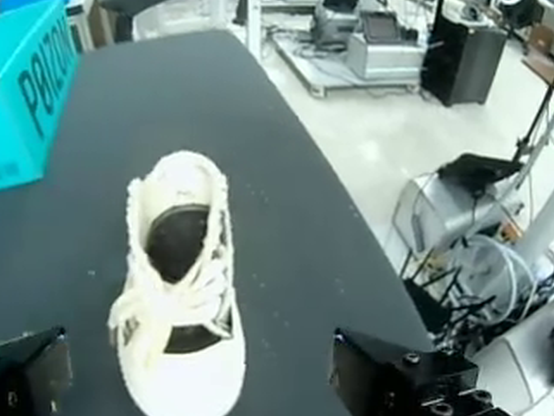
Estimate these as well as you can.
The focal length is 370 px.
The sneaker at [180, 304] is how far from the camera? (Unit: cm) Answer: ~23.2 cm
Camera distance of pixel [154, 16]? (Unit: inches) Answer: ~48.0 in
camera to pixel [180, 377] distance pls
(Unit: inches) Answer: ~8.7 in
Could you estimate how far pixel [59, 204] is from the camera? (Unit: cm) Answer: ~37.8 cm
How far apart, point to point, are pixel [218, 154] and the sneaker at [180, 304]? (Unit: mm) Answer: ~258 mm
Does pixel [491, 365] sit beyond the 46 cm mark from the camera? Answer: yes
